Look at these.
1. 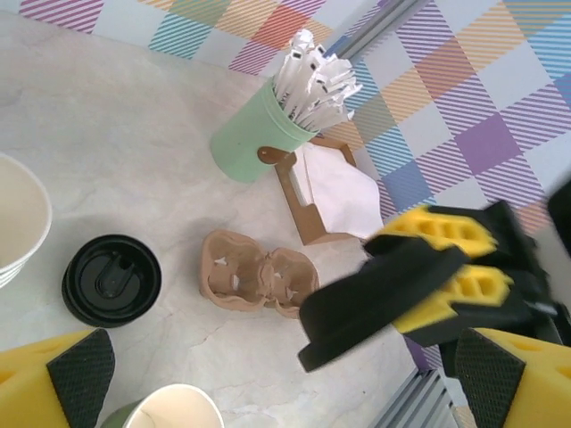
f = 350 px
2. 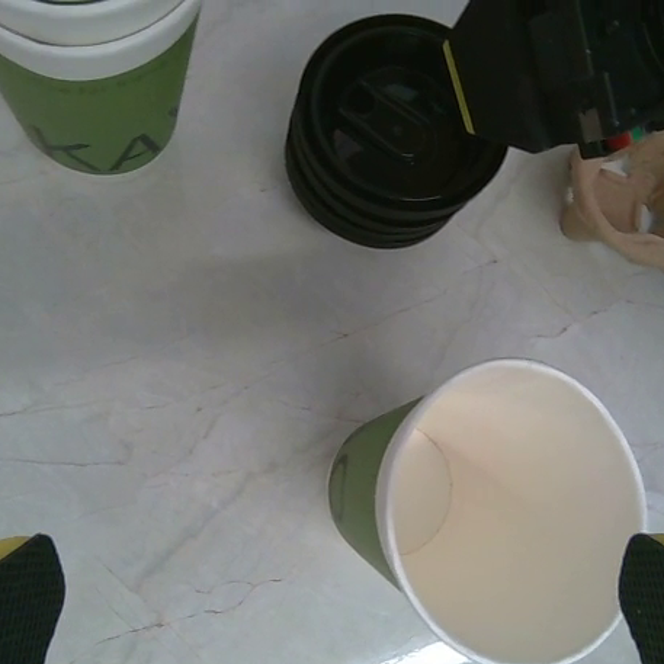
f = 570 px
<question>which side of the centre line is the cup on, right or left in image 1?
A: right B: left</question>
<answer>B: left</answer>
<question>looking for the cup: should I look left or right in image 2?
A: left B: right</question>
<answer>B: right</answer>
